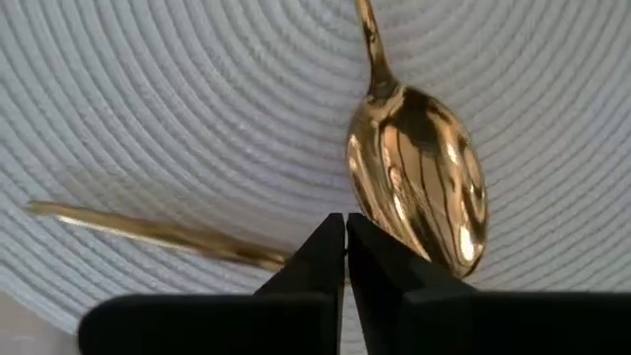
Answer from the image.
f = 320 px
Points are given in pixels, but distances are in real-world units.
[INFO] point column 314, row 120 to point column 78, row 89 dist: 8 cm
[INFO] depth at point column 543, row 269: 14 cm
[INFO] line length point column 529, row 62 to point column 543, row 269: 9 cm
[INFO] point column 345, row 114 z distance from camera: 12 cm
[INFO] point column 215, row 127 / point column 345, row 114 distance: 5 cm
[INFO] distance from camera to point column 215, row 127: 12 cm
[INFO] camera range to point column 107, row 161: 12 cm
